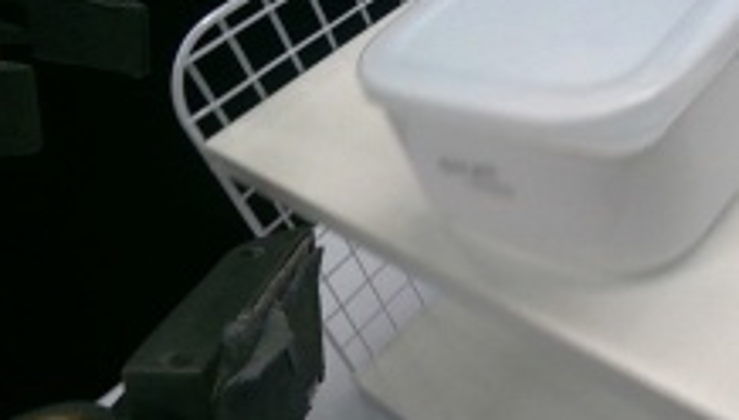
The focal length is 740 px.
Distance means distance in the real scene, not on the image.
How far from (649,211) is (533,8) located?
2.88 inches

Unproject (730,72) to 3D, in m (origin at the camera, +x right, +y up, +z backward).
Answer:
(0.101, 0.039, -0.195)

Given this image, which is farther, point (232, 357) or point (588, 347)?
point (588, 347)

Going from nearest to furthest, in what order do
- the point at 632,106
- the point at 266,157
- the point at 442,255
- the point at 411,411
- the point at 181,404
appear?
1. the point at 181,404
2. the point at 632,106
3. the point at 442,255
4. the point at 266,157
5. the point at 411,411

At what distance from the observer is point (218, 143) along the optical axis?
389 mm

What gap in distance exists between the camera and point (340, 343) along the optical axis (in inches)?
20.97

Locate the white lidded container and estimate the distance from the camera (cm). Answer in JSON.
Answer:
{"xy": [605, 86], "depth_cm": 17.6}

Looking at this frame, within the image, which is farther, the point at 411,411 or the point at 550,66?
the point at 411,411

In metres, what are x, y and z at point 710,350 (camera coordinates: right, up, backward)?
(0.088, -0.036, -0.178)

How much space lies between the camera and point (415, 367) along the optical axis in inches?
18.57

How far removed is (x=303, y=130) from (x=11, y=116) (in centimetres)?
17.4

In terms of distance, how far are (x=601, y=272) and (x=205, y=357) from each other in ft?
0.53

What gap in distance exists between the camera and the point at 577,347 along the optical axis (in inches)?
7.76

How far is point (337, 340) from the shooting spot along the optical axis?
0.53 metres

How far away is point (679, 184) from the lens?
0.630ft

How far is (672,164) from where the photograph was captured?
187 millimetres

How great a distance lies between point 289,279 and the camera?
3.64 inches

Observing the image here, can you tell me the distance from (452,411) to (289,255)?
1.182 ft
